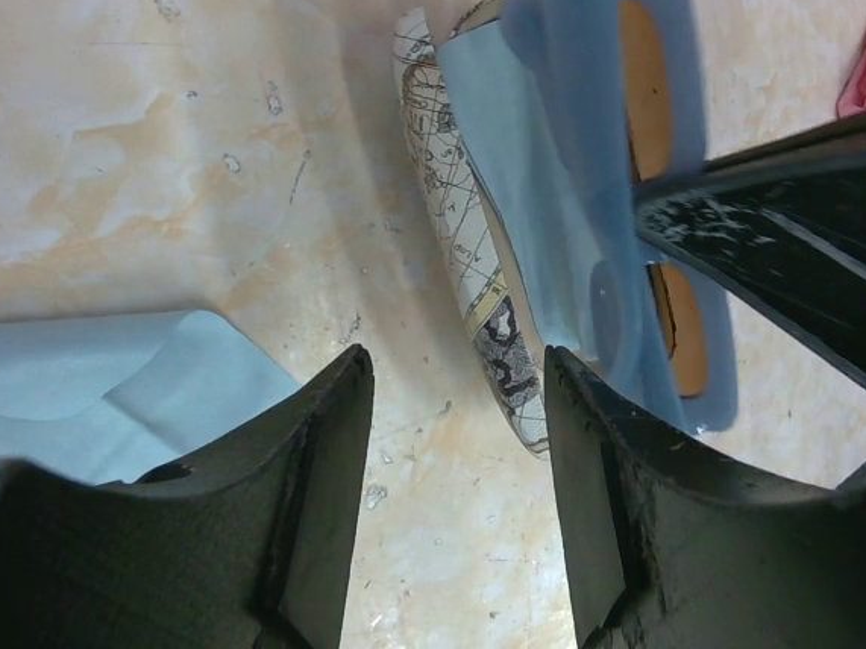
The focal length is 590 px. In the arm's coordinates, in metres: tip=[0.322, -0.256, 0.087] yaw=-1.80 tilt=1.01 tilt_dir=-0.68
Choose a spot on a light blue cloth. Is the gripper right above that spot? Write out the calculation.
Light blue cloth: at (99, 399)
Where the gripper would land: (344, 339)
Offset right in the picture: about -0.076 m
Offset up in the picture: about -0.013 m
Picture right, in the arm's axes = (cos(yaw), sin(yaw)) = (cos(-1.80), sin(-1.80)) = (-0.227, -0.974)
Picture up, in the arm's axes = (-sin(yaw), cos(yaw)) = (0.974, -0.227)
Move = offset right * picture right + offset up * picture up = -0.076 * (-0.227, -0.974) + (-0.013) * (0.974, -0.227) = (0.005, 0.077) m
Target = tip + move = (0.322, -0.256) + (0.005, 0.077) = (0.327, -0.179) m
Length of the move = sqrt(0.005^2 + 0.077^2) = 0.077 m
Lined up (within 0.02 m)? 0.077 >= 0.02, so no
